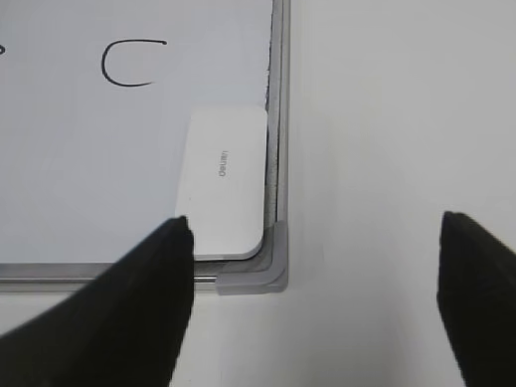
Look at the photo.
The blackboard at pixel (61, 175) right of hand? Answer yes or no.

no

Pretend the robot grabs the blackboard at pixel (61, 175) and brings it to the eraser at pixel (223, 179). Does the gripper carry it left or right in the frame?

right

